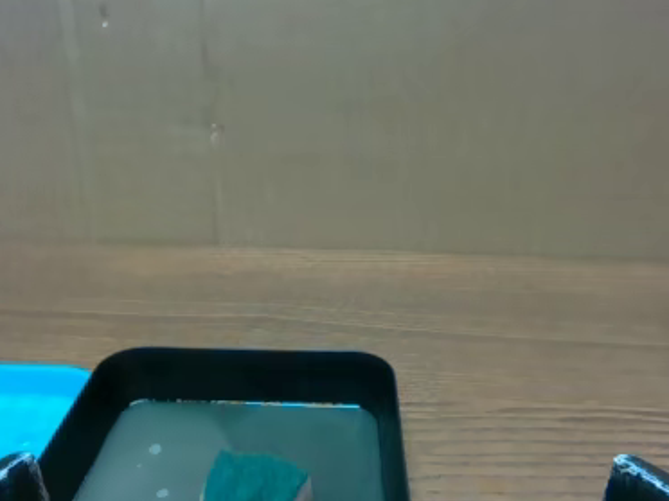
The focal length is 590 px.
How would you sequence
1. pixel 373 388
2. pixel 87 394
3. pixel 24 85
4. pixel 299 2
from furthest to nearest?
pixel 24 85, pixel 299 2, pixel 373 388, pixel 87 394

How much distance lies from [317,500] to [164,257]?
36.9 centimetres

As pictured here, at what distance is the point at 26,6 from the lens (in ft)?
1.866

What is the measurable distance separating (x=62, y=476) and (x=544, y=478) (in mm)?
269

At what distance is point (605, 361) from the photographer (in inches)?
17.43

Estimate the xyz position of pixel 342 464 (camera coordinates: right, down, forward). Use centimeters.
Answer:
(0.5, 12.6, 33.8)

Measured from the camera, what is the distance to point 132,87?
591 mm

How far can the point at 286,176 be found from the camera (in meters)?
0.615

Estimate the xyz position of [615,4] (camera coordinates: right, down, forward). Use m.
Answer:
(0.250, -0.218, 0.529)

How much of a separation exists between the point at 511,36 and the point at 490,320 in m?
0.263

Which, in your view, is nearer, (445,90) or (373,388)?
(373,388)

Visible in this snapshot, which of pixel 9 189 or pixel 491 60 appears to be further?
pixel 9 189

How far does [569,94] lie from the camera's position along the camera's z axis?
22.13 inches

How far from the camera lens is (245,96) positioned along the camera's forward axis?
1.925 feet

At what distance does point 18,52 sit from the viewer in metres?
0.586

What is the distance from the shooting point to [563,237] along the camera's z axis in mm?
617

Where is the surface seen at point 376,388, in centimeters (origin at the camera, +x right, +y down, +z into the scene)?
(2.7, 8.9, 37.2)

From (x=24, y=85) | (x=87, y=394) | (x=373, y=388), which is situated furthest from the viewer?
(x=24, y=85)

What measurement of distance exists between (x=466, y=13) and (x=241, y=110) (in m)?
0.232

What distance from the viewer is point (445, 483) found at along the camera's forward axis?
330 mm

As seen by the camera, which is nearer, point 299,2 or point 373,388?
point 373,388

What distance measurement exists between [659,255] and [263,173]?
1.388ft

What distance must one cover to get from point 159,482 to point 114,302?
23.8 centimetres
